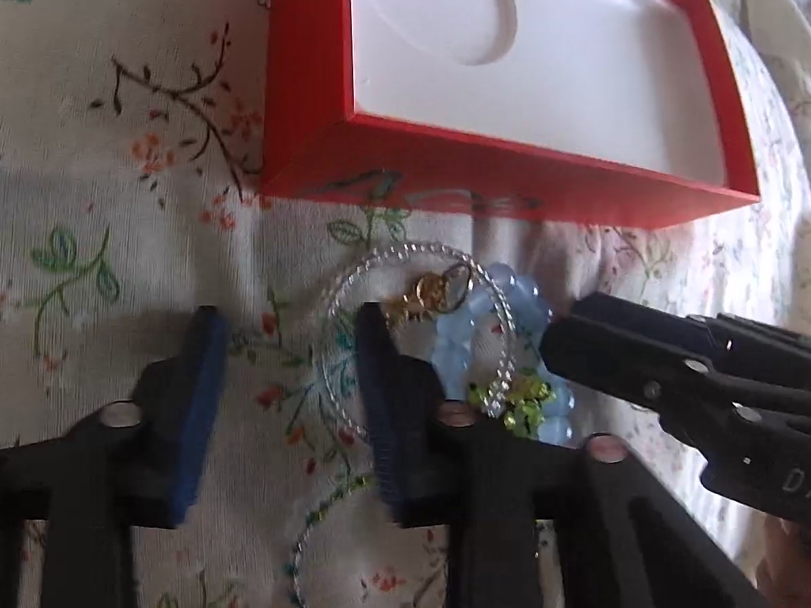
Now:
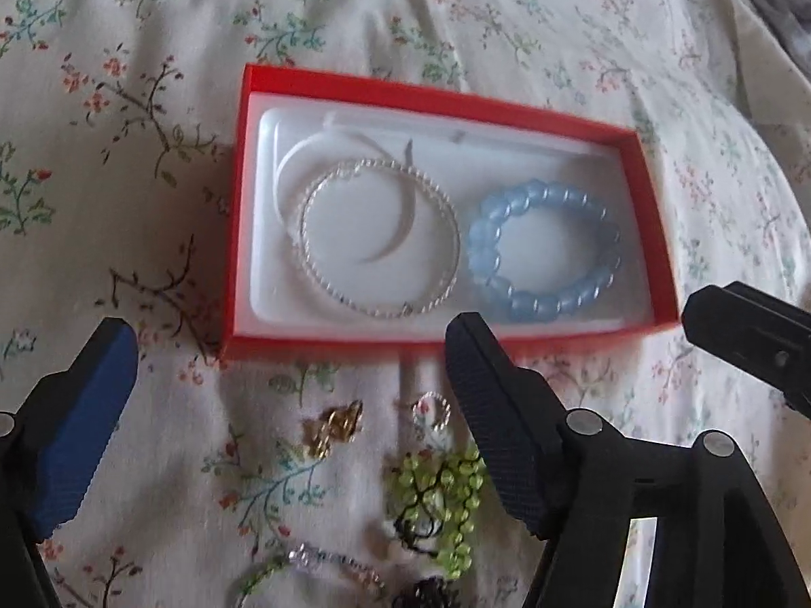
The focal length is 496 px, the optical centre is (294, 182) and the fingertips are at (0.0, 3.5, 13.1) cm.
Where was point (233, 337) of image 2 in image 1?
[339, 124]
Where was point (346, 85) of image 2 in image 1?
out of view
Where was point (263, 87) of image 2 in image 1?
out of view
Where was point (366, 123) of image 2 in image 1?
out of view
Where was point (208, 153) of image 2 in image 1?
out of view
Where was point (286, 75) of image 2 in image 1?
out of view
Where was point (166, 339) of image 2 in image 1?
[184, 162]
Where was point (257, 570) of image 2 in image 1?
[315, 494]
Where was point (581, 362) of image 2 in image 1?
[645, 237]
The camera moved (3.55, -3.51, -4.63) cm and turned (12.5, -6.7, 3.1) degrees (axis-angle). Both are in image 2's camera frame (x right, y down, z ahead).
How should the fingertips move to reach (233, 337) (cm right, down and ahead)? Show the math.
In image 1: (339, 124)
Lens distortion: small
Corrected for the turn = (339, 124) rotated by (-12.5, 6.7, -3.1) degrees = (398, 229)
Parallax in x = 398 - 233 = 165 px
Pixels from centre = 398 - 294 = 104 px
Depth = (focal length * move right - pixels from centre * move ahead) / parallax = (496 * 3.55 - 104 * (-4.63)) / 165 = (1760.8 - (-481.52)) / 165 = 2242.32 / 165 = 13.6 cm
Right of the camera ≈ -1.7 cm
Down from the camera ≈ 4.4 cm
From the fingertips = (right, down, depth) - fingertips = (-1.7, 4.4, 13.6) - (0.0, 3.5, 13.1) = (-1.7, 0.9, 0.5) cm
If I closed now, would that point be between the fingertips? maybe
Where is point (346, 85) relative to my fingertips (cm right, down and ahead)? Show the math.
In image 1: out of view, so can't triangulate
Depth by eye ≈ 17.7 cm
Right of the camera = (x - centre x) * depth / focal length = (346 - 294) * 17.7 / 496 = 1.9 cm
Down from the camera = (y - centre y) * depth / focal length = (85 - 182) * 17.7 / 496 = -3.5 cm
From the fingertips = (right, down, depth) - fingertips = (1.9, -3.5, 17.7) - (0.0, 3.5, 13.1) = (1.9, -7.0, 4.6) cm
If I closed now, would that point be between the fingertips? no
